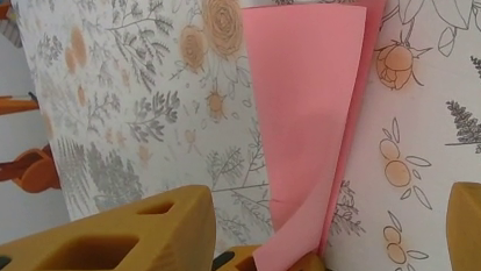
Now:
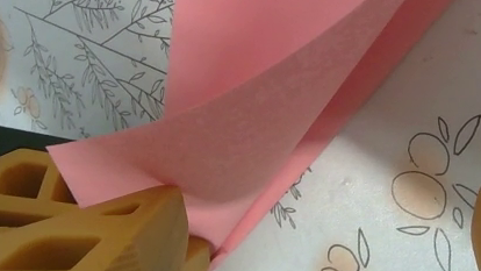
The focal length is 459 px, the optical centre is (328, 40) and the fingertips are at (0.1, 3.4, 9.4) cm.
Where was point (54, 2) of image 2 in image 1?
[213, 178]
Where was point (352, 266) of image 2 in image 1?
[397, 236]
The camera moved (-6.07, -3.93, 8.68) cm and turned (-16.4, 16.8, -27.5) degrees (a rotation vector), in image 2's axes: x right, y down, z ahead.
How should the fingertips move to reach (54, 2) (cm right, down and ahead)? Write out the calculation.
In image 1: (213, 178)
Lens distortion: small
With the camera's turn undone = (213, 178) rotated by (16.4, -16.8, 27.5) degrees = (37, -54)
Shift in y = -54 - 2 = -56 px
Pixels from centre = -54 - 40 = -94 px
Depth = (focal length * move down - pixels from centre * move ahead) / shift = (459 * (-3.93) - (-94) * 8.68) / (-56) = (-1803.87 - (-815.92)) / (-56) = -987.95 / (-56) = 17.6 cm
Right of the camera = (x - centre x) * depth / focal length = (54 - 328) * 17.6 / 459 = -10.5 cm
Down from the camera = (y - centre y) * depth / focal length = (2 - 40) * 17.6 / 459 = -1.5 cm
Offset = (right, down, depth) - fingertips = (-10.5, -1.5, 17.6) - (0.1, 3.4, 9.4) = (-10.6, -4.9, 8.2) cm
Between the fingers? no
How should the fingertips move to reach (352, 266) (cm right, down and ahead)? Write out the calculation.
In image 1: (397, 236)
Lens distortion: small
With the camera's turn undone = (397, 236) rotated by (16.4, -16.8, 27.5) degrees = (202, 78)
Shift in y = 78 - 266 = -188 px
Pixels from centre = 78 - 40 = 38 px
Depth = (focal length * move down - pixels from centre * move ahead) / shift = (459 * (-3.93) - 38 * 8.68) / (-188) = (-1803.87 - 329.84) / (-188) = -2133.71 / (-188) = 11.3 cm
Right of the camera = (x - centre x) * depth / focal length = (352 - 328) * 11.3 / 459 = 0.6 cm
Down from the camera = (y - centre y) * depth / focal length = (266 - 40) * 11.3 / 459 = 5.6 cm
Offset = (right, down, depth) - fingertips = (0.6, 5.6, 11.3) - (0.1, 3.4, 9.4) = (0.5, 2.2, 1.9) cm
Between the fingers? no
